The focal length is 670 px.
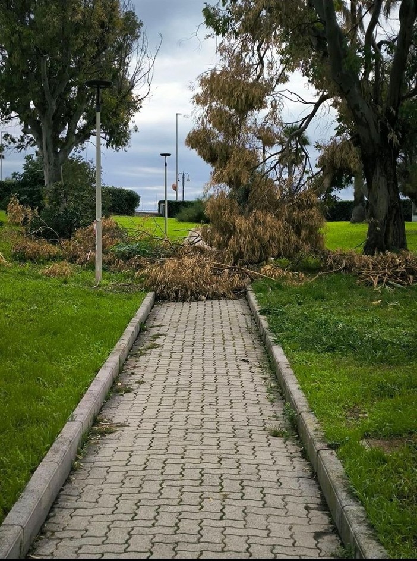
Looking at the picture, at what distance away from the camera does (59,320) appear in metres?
11.0

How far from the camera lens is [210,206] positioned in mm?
18625

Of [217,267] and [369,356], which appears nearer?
[369,356]

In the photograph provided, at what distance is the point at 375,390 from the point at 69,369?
349 centimetres

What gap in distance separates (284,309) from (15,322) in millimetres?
4836

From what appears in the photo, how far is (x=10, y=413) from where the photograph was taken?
6133 mm

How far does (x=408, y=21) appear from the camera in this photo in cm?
1697

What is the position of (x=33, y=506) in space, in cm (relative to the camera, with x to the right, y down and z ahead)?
(-112, 145, 432)

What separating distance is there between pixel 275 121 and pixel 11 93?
1779 centimetres

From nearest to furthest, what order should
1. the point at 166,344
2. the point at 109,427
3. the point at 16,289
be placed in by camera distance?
the point at 109,427
the point at 166,344
the point at 16,289

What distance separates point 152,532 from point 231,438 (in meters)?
2.05

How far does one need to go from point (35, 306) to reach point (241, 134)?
30.4 feet

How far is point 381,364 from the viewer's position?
828 centimetres

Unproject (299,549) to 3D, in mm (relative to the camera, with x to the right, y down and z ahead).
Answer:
(561, 1654, 4133)

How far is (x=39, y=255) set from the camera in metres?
19.8

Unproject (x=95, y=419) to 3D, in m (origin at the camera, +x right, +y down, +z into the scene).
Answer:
(-1.13, 1.39, 6.73)

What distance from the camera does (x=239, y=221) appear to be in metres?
17.8

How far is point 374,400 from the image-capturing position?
22.2ft

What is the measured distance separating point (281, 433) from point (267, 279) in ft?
33.0

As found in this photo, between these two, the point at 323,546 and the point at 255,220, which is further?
the point at 255,220

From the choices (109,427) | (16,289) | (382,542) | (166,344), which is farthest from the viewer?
(16,289)

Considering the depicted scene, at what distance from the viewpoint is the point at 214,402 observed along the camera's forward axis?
745cm
